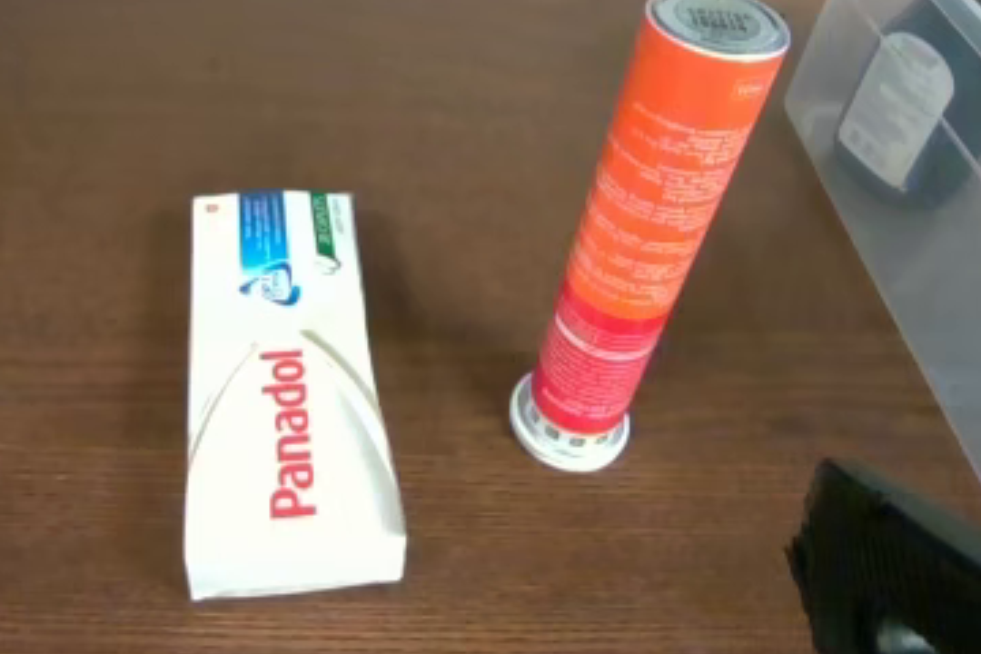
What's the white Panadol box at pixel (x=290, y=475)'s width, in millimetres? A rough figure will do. 47
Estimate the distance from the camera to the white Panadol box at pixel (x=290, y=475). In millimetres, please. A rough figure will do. 211
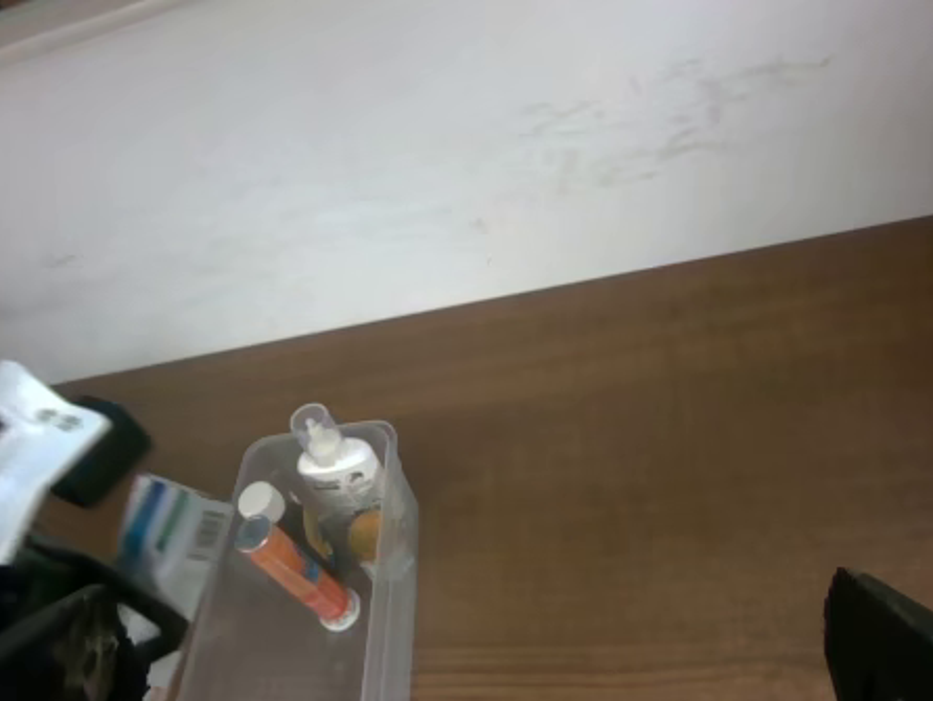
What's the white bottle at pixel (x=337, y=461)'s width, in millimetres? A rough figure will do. 51
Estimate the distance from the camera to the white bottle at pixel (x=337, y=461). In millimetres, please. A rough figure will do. 526
